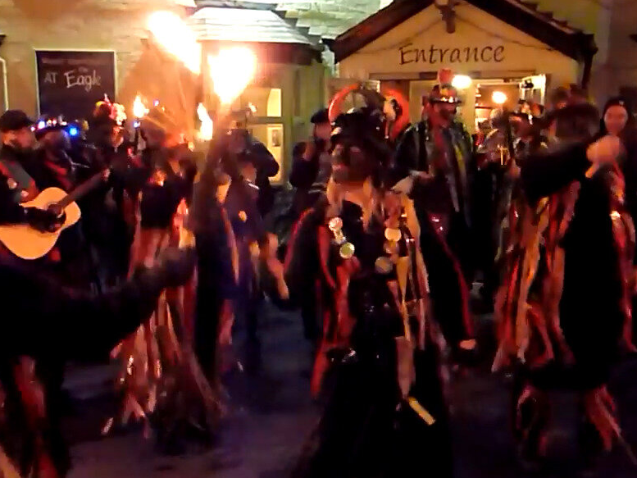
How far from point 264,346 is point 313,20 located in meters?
6.21

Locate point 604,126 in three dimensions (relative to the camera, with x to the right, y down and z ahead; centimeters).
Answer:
(204, -80, 620)

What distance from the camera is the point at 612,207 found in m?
4.64

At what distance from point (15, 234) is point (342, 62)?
6835 millimetres

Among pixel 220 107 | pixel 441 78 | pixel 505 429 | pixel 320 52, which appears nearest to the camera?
pixel 220 107

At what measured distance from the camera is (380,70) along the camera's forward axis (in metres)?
10.8

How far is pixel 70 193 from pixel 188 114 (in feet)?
6.46

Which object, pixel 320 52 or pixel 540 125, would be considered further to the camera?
pixel 320 52

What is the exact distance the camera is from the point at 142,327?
502 centimetres

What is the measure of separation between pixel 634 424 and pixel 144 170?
3.48 metres

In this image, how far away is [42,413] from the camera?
2.50 meters

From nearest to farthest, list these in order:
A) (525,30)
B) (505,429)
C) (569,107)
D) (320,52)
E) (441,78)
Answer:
(569,107), (505,429), (441,78), (525,30), (320,52)

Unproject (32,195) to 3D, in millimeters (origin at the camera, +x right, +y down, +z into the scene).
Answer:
(-1734, -263, 5175)

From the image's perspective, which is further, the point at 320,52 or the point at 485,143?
the point at 320,52

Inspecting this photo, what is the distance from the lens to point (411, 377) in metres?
3.51

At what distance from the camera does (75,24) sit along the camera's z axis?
10.9m

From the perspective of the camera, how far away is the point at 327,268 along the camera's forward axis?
11.7ft

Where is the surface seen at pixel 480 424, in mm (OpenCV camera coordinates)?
(1030, 1183, 5496)

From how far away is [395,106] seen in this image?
575cm

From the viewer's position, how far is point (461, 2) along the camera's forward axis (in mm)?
10209

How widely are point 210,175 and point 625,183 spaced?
474 cm

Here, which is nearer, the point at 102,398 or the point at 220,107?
the point at 220,107

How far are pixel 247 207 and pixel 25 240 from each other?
188 centimetres
